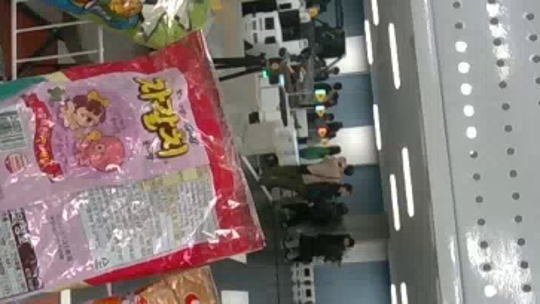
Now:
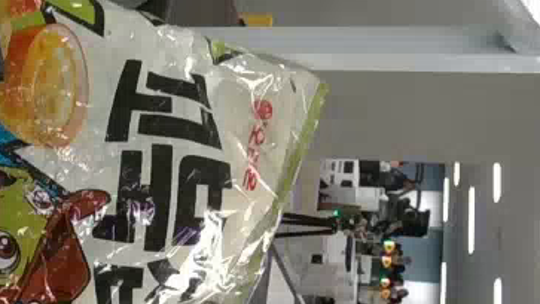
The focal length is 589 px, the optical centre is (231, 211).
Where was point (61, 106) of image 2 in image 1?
out of view
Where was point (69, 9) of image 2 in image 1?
out of view
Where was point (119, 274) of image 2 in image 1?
out of view
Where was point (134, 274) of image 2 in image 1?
out of view
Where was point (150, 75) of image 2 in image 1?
out of view
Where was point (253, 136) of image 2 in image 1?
out of view
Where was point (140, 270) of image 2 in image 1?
out of view
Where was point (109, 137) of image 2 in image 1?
out of view
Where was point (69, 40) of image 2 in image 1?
out of view
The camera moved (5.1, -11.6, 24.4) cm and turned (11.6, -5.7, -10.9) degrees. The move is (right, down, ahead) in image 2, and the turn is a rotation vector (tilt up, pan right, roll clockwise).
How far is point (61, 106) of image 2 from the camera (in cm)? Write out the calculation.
In image 1: out of view, so can't triangulate
Depth ≈ 21.5 cm
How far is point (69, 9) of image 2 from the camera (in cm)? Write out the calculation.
In image 1: out of view, so can't triangulate
Depth ≈ 21.8 cm
